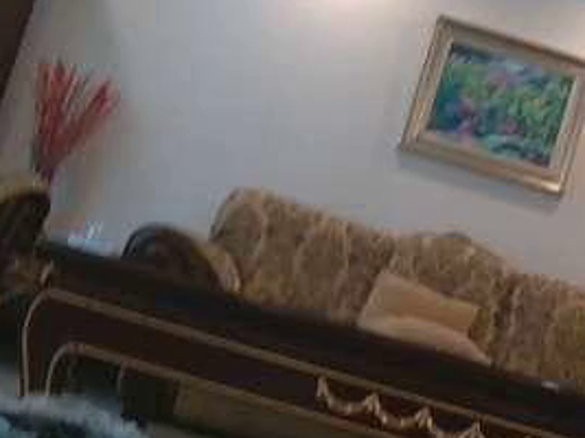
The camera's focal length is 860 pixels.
**Estimate, in the real 3D scene, the distance from pixel [386, 331] to pixel [242, 139]. Reply in plain English.**
approx 1.47 metres

**Please compare pixel [437, 377] and pixel [386, 331] and say which is nearer to the camera. Reply in plain English.**
Pixel [437, 377] is in front.

**What's the as-the-crow-flies distance from pixel [417, 235] to pixel [246, 340]? Reply in plain English.**
They're about 2.08 metres apart.

**what is distance of pixel [568, 160] to the camera
Reply in plain English.**
It's 3.92 metres away.

**Estimate depth: pixel [246, 340]. Reply in plain English.**
1.79 metres, roughly.

**I'd like to know the distance between pixel [437, 377] and pixel [568, 160]. Reply in plain English.**
Approximately 2.47 metres.

**Please tell me the depth of pixel [417, 235] as seen from the camera. Reply in plain English.**
That's 3.76 metres.

**Quick one: depth of pixel [242, 139]? Reply in plain English.**
I'd estimate 4.11 metres.

